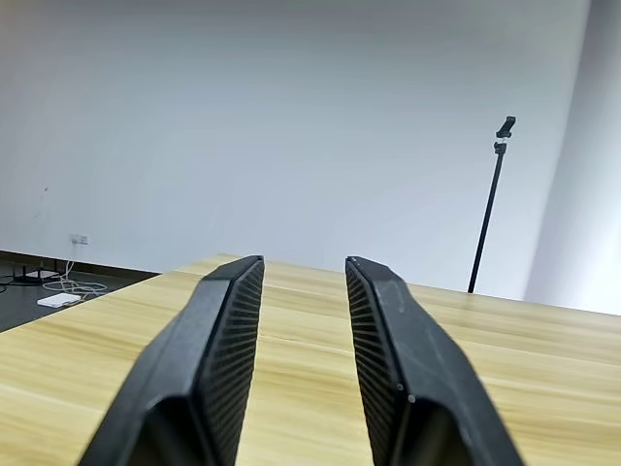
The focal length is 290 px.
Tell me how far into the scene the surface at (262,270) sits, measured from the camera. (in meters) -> About 0.097 m from the camera.
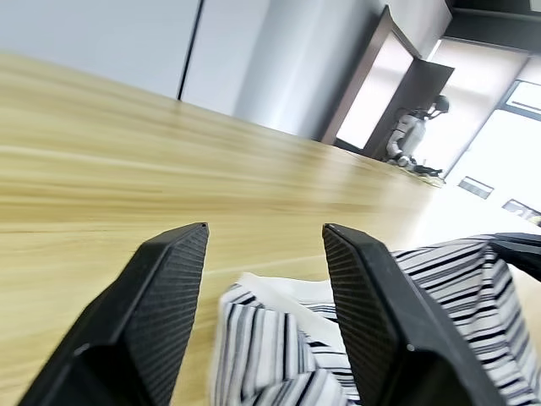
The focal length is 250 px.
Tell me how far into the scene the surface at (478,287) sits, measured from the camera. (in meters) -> About 0.199 m from the camera.
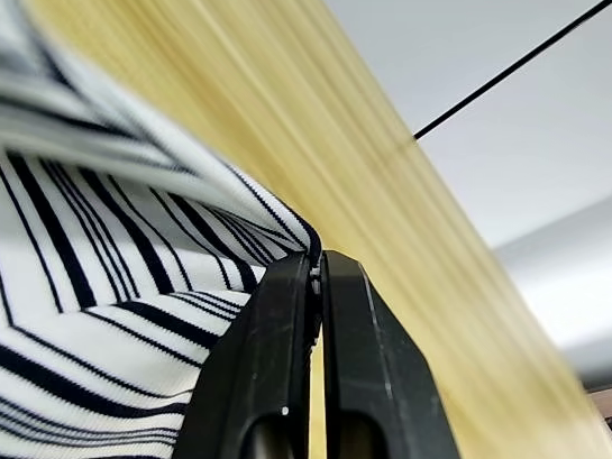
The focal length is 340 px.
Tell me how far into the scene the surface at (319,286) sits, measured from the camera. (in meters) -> About 0.089 m from the camera.
